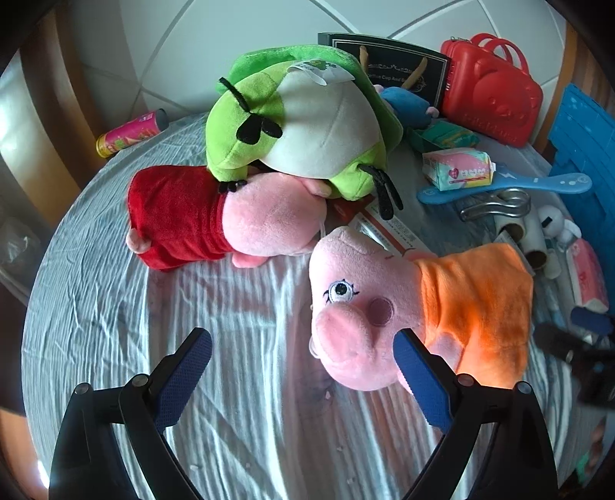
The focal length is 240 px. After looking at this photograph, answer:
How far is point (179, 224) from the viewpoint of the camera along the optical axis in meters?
0.18

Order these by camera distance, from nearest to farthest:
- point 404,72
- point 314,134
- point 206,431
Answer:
1. point 314,134
2. point 206,431
3. point 404,72

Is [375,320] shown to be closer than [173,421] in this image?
No

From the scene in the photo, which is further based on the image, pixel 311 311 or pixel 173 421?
pixel 311 311

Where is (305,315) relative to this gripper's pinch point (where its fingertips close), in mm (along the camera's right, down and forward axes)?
(2, 12, 74)

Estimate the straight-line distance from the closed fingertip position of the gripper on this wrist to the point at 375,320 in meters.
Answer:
0.04

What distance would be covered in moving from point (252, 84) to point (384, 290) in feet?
0.49

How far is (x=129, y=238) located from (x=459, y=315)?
0.25 m

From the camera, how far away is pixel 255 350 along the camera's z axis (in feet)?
0.62

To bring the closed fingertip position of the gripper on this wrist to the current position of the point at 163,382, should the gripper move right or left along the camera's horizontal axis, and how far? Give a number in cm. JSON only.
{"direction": "left", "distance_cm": 4.9}

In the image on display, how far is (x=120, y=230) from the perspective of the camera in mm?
273

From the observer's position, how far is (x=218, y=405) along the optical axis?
0.534ft

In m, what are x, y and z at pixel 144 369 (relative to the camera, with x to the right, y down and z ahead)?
(-0.154, 0.103, 0.175)

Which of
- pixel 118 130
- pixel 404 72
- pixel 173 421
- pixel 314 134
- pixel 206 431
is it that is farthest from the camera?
pixel 118 130

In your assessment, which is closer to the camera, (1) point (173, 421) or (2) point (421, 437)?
(1) point (173, 421)

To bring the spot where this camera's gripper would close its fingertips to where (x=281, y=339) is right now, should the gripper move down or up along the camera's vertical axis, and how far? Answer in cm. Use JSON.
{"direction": "down", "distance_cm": 3.0}

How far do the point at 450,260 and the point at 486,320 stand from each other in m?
0.05

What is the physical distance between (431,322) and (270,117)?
0.504 feet

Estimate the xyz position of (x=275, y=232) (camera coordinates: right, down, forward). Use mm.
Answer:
(-21, -22, 173)

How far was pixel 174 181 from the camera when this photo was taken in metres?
0.17

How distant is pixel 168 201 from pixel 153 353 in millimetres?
143

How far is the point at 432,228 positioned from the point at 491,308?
159mm

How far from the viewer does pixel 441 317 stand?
4.88 inches

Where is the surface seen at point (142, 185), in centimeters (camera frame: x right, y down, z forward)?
(-14.4, -6.9, 17.0)

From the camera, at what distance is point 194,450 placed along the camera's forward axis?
0.14 metres

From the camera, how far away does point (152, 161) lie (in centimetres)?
36.7

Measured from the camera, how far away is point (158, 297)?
0.21 meters
